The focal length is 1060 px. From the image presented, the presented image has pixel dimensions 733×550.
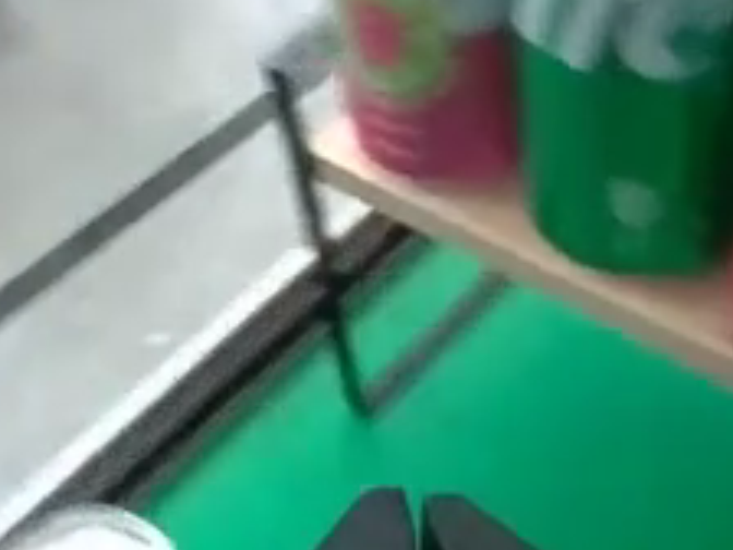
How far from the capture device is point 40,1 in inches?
95.84

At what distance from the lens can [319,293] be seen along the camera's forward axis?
1.627 ft

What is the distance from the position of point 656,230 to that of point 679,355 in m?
0.036

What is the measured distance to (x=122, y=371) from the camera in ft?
5.267

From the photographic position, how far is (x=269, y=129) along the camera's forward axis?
6.513ft

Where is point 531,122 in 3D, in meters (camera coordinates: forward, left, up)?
(0.277, -0.042, 0.039)

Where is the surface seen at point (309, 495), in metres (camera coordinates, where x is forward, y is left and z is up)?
(0.435, 0.024, -0.092)

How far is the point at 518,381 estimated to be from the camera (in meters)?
0.463

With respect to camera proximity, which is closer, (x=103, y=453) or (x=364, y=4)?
(x=364, y=4)

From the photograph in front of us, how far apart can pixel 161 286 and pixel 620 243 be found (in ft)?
4.921

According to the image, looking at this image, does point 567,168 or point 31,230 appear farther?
point 31,230

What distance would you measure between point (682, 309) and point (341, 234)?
0.243m

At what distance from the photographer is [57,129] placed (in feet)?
6.817

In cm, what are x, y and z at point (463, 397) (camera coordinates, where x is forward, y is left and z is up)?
(46.0, -4.1, -5.4)

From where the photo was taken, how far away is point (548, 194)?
0.943 ft

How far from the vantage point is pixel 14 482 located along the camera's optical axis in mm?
1481

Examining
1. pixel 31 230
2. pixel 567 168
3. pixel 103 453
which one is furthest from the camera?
pixel 31 230

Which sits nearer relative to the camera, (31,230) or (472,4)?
(472,4)

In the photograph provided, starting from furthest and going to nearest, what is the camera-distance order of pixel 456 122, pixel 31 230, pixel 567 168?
1. pixel 31 230
2. pixel 456 122
3. pixel 567 168

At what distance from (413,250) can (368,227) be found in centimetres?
2.7

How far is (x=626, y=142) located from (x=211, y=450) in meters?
0.265

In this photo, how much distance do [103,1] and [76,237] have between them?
0.787 m

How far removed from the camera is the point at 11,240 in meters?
1.862
